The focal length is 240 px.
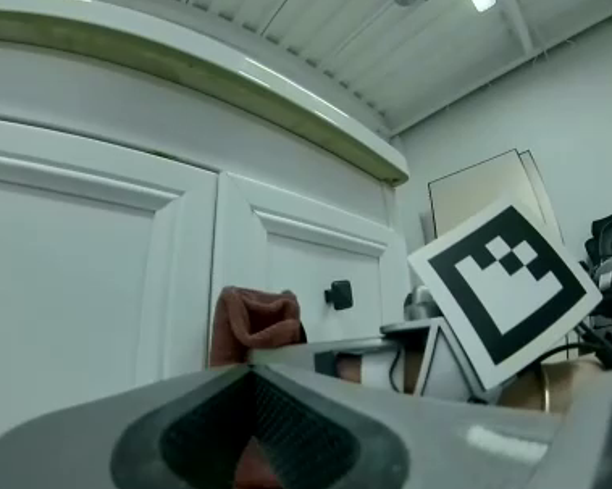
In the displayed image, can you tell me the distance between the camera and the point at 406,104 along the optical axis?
265.0cm

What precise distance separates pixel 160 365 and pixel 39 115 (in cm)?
22.2

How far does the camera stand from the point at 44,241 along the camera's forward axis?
0.103 meters

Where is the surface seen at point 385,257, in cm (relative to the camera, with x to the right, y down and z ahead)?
(11.7, 1.9, 36.5)

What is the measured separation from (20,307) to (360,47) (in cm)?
276.0

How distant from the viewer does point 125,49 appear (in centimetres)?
14.7

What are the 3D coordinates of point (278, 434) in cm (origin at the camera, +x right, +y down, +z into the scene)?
(-0.7, 7.7, 8.4)

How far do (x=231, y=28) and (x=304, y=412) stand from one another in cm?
252.5

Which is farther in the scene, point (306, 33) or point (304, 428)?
point (306, 33)

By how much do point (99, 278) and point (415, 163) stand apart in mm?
3051

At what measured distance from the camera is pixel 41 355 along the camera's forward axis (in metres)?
0.087

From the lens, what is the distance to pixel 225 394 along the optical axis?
0.267 ft

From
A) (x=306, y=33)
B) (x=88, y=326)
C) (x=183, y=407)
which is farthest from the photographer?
(x=306, y=33)

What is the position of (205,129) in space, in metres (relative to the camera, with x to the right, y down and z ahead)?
(-0.094, -0.115, 0.211)

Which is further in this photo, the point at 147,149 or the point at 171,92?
the point at 171,92

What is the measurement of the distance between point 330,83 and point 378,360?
2771 mm

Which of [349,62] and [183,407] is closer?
[183,407]

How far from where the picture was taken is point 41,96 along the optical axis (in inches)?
4.10

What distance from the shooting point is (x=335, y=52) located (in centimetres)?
200.8

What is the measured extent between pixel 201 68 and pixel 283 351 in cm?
26.1

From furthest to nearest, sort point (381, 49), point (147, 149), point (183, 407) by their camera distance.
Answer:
point (381, 49) → point (147, 149) → point (183, 407)

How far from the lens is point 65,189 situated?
0.117m

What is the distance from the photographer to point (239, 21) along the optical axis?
1.613 m
